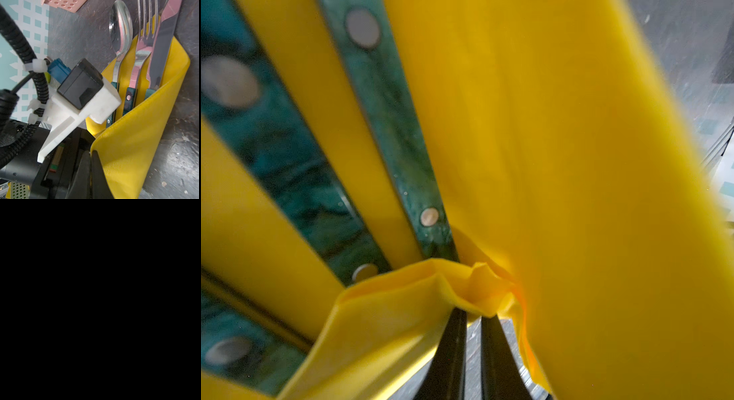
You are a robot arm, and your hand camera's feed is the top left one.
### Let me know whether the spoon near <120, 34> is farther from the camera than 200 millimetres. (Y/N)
N

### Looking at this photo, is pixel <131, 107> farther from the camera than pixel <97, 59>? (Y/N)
N

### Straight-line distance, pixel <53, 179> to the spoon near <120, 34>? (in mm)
171

